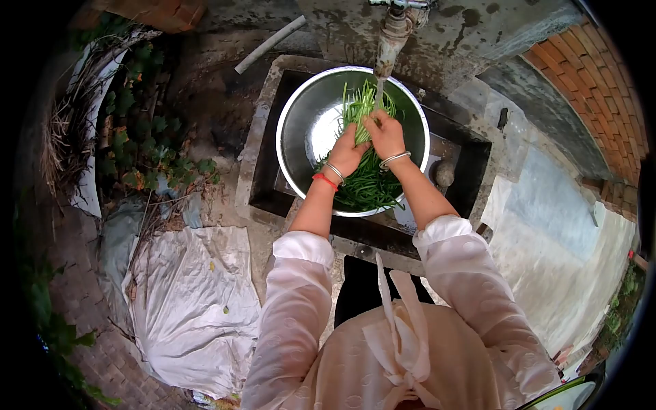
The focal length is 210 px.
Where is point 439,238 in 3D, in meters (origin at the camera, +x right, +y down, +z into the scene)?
(0.171, 0.052, 0.307)

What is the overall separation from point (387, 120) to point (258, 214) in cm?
48.3

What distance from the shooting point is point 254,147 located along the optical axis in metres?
0.593

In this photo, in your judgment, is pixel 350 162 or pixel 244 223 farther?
pixel 244 223

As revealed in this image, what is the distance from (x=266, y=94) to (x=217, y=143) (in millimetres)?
898

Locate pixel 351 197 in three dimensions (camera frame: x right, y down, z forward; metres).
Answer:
(0.039, -0.020, 0.484)

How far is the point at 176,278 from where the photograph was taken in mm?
1241

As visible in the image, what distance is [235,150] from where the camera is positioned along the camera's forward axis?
3.941 feet

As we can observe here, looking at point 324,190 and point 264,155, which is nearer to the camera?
point 324,190

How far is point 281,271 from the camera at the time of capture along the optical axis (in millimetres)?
327

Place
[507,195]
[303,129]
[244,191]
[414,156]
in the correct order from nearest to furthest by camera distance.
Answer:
[414,156]
[303,129]
[244,191]
[507,195]

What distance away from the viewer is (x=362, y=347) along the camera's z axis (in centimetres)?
23.9

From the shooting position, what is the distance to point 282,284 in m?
0.307

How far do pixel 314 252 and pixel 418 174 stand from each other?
223 mm

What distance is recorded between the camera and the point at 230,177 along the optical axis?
1.248 metres

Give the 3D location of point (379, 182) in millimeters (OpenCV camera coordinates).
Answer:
(107, -56, 487)

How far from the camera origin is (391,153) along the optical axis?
0.359 metres

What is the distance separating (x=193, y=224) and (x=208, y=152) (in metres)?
0.536

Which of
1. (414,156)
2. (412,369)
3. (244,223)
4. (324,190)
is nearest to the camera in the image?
(412,369)

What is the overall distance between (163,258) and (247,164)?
1.442 metres

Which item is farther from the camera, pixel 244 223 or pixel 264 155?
pixel 244 223

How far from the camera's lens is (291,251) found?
331 mm

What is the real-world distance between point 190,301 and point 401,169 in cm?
174.3
